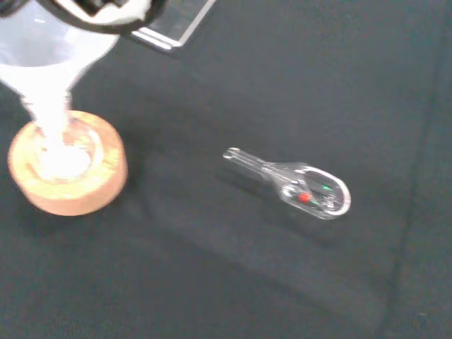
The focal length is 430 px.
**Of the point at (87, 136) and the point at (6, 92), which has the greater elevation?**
the point at (87, 136)

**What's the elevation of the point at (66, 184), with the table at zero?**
around 2.6 centimetres

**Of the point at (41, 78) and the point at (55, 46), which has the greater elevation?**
the point at (41, 78)

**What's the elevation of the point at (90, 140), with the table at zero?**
around 3.6 centimetres

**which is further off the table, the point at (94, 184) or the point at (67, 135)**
the point at (67, 135)

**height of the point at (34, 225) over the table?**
around 0.0 centimetres

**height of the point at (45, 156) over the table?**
around 3.2 centimetres

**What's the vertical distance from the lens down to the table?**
around 31.9 centimetres

